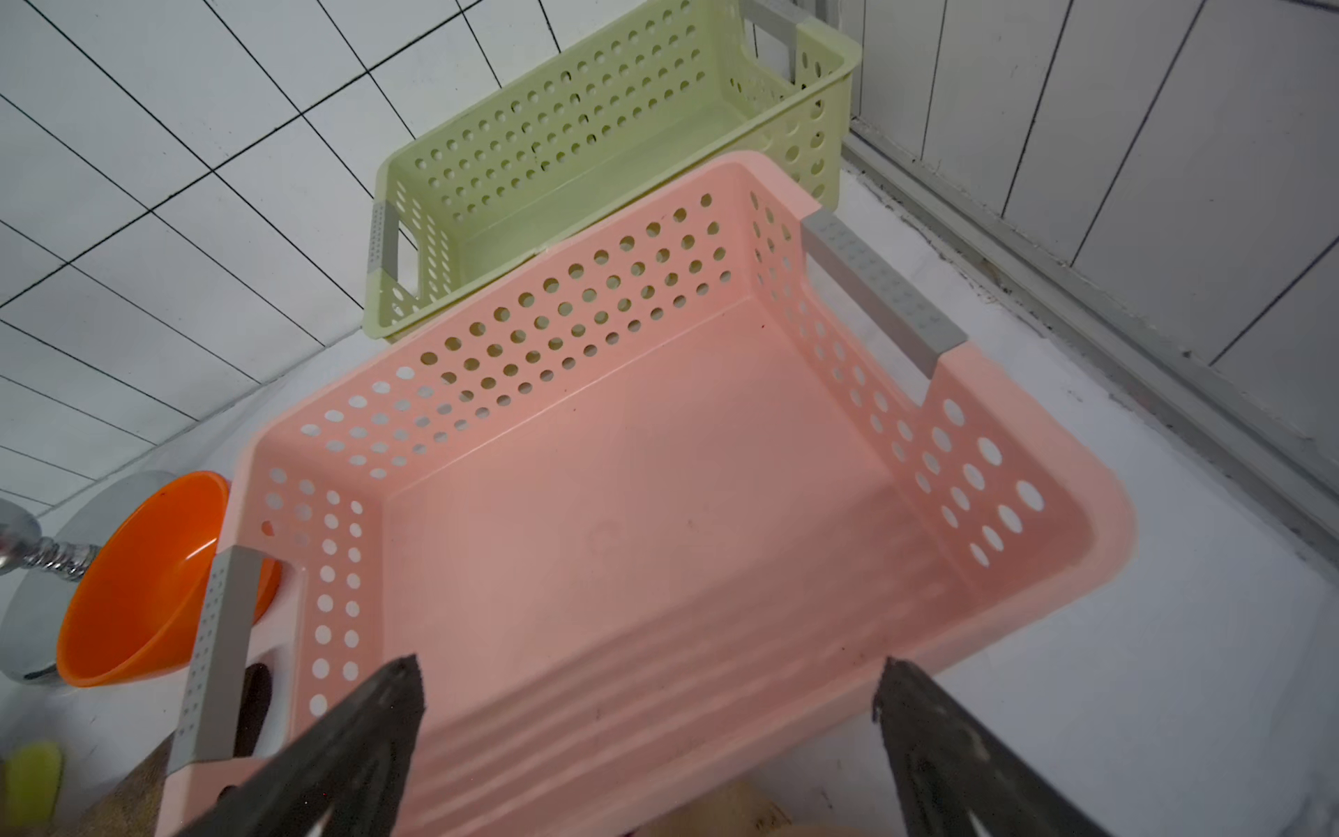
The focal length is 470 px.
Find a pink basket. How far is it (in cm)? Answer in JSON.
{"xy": [625, 498], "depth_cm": 24.5}
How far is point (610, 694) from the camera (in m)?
0.199
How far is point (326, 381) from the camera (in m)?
0.406
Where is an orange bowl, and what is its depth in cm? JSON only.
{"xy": [132, 617], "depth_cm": 28.0}
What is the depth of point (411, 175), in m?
0.380
